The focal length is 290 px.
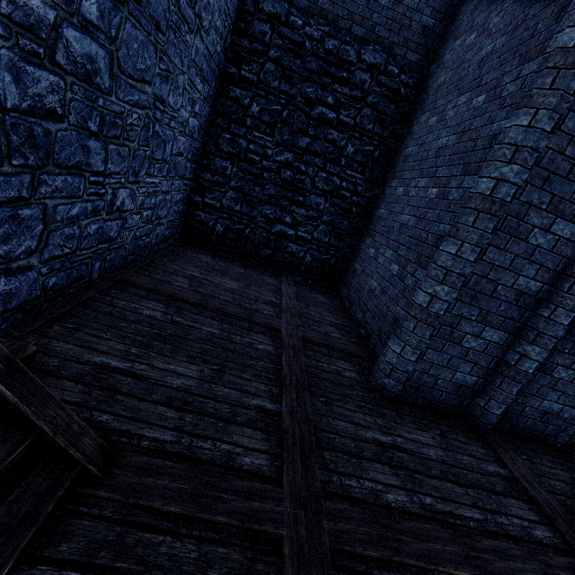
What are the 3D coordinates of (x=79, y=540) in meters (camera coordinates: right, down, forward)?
(-1.17, 1.42, 1.61)

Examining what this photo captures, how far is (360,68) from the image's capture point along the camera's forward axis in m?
7.02

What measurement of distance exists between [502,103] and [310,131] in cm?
428

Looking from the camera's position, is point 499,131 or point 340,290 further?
point 340,290

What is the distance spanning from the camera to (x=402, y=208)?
610 centimetres

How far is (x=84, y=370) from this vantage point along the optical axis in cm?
268

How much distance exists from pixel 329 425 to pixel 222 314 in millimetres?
2349

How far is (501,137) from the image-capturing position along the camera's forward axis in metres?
3.31

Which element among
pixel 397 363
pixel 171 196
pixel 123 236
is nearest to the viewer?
pixel 397 363

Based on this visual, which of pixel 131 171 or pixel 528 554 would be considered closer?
pixel 528 554

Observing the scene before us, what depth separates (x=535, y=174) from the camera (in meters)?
3.20

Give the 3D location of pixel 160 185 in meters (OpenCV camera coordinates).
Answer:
(-2.39, -1.92, 5.41)

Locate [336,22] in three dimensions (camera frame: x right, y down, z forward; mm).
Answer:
(1184, -6421, 6953)

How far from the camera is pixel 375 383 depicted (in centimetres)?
425

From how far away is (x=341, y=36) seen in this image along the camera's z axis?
22.8 ft

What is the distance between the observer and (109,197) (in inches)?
153

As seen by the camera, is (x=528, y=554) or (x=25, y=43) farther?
(x=528, y=554)

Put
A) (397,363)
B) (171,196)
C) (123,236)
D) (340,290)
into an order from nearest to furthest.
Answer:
(397,363) → (123,236) → (171,196) → (340,290)

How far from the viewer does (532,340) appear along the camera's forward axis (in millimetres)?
3775

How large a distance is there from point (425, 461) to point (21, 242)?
4.70 meters

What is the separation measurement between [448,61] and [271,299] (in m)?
6.46

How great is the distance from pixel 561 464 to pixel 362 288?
13.9ft

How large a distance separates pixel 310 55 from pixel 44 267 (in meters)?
7.23
